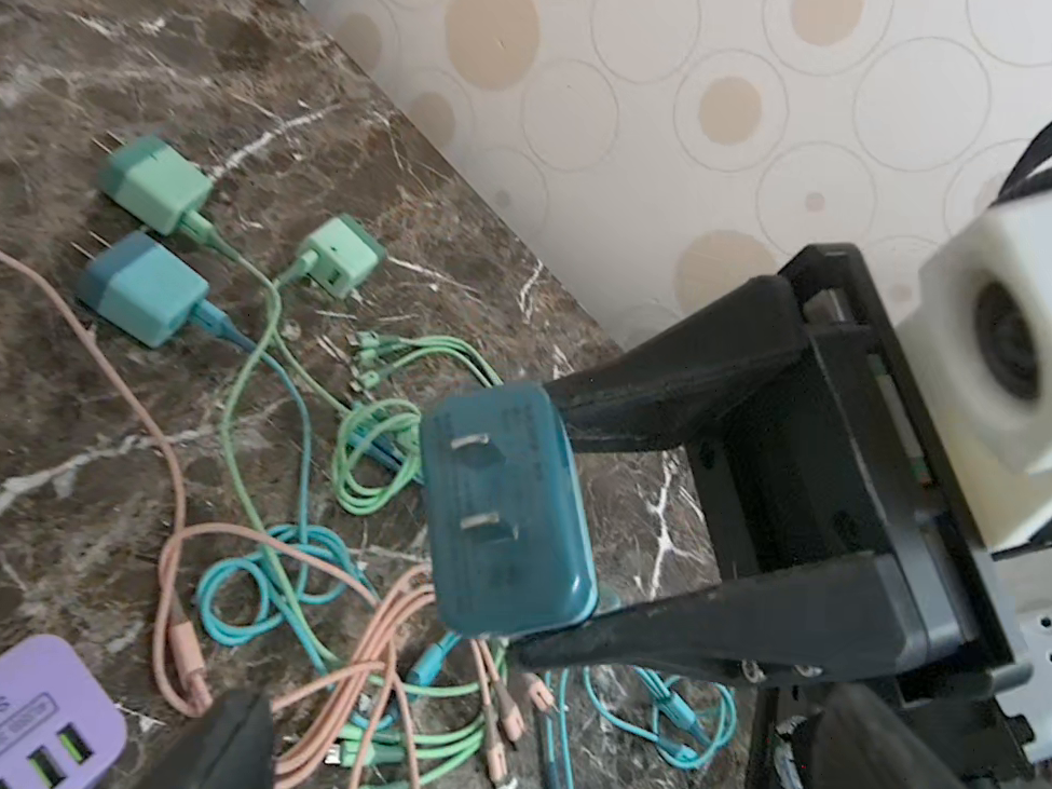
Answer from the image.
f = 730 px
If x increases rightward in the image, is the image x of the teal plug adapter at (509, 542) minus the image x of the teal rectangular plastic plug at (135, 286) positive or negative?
Positive.
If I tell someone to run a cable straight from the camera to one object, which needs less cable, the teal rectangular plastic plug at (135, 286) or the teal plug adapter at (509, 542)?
The teal plug adapter.
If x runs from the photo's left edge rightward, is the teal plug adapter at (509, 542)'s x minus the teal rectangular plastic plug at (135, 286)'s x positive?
Yes.
